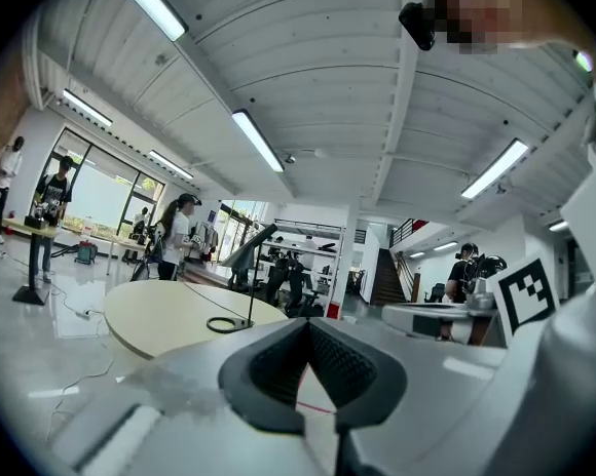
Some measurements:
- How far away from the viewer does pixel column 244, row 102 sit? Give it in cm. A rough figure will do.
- 134 centimetres.
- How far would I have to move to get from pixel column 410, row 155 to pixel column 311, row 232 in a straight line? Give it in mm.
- 1999 millimetres.
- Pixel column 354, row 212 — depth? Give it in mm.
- 2853 millimetres.
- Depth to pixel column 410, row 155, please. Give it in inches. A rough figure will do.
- 61 inches.
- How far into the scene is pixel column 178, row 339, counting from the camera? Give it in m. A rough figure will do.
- 0.37 metres.
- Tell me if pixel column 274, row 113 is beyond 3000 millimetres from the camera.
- Nope.
